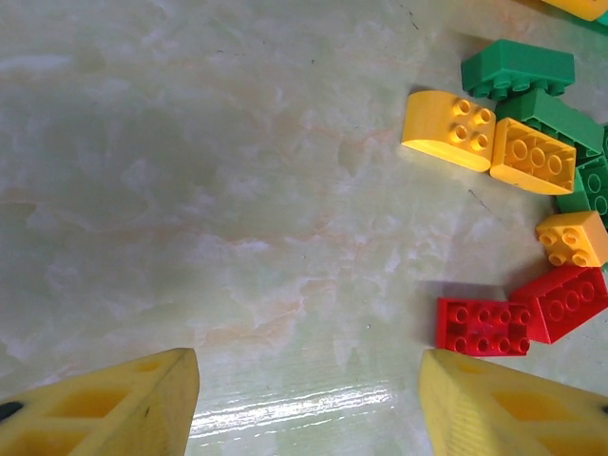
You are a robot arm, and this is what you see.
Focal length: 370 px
| the red lego at [484, 326] forward offset from the fingertips along the approach axis | 3.6 inches |
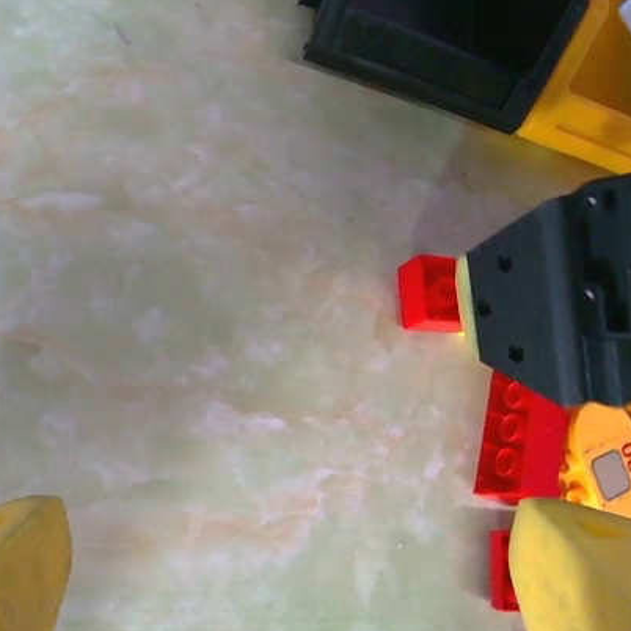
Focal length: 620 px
| the orange disc forward offset from the fingertips along the approach axis | 5.4 inches |
